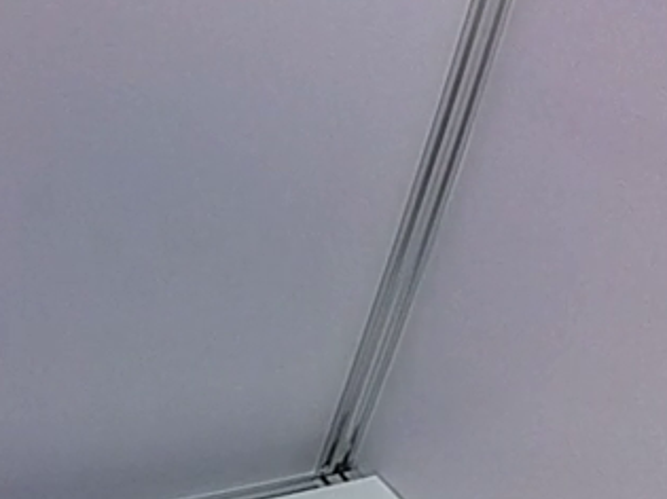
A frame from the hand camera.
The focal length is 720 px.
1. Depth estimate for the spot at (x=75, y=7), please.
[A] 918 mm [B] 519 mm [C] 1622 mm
B
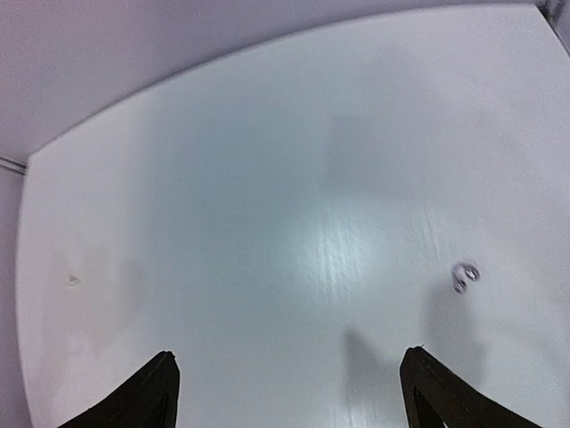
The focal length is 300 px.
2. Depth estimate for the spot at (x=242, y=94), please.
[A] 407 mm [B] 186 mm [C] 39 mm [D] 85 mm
A
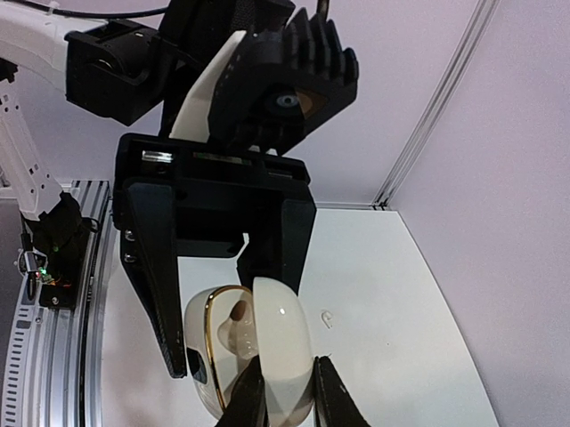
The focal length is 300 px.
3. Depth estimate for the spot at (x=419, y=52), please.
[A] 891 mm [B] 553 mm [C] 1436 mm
B
